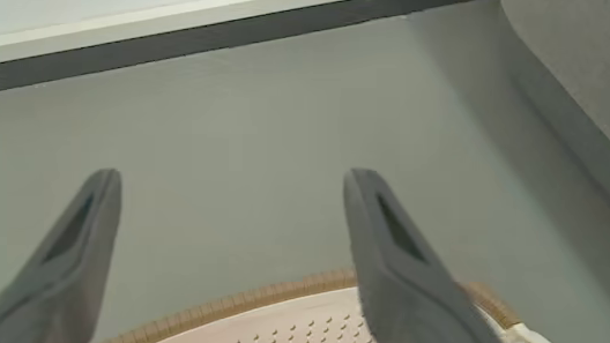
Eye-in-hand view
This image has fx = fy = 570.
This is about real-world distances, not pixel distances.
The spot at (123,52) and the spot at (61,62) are 6.6 centimetres apart.
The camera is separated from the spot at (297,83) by 62.6 centimetres.
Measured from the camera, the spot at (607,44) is 47.2 centimetres away.
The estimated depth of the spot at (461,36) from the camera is 69.9 centimetres.
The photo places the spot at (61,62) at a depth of 56.6 centimetres.
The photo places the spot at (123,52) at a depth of 58.5 centimetres.
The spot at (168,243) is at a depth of 49.8 centimetres.
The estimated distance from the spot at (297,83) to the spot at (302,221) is 17.3 centimetres.
